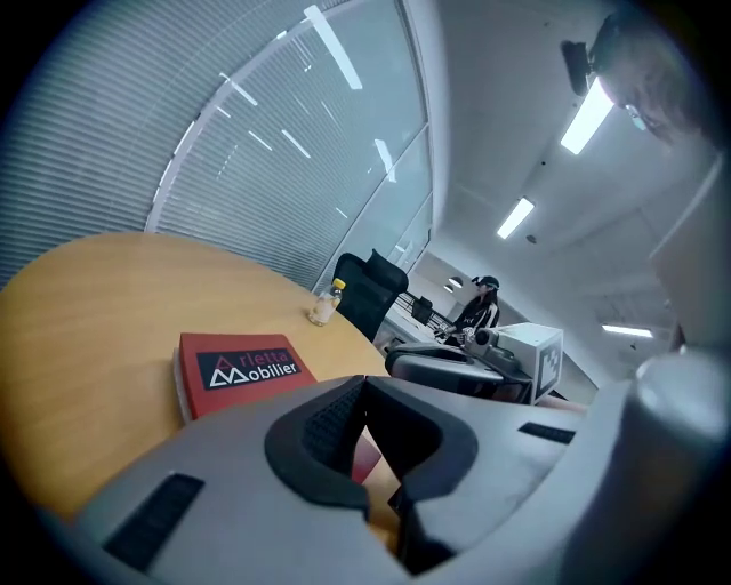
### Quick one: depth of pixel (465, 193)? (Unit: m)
3.09 m.

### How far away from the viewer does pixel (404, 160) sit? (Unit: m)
1.28 m.

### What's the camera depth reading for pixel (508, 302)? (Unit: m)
3.52 m.

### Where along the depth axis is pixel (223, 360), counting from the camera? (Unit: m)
0.17 m.

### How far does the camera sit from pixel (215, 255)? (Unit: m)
0.53 m.

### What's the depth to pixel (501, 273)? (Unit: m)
3.57 m.

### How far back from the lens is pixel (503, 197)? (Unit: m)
2.45 m.

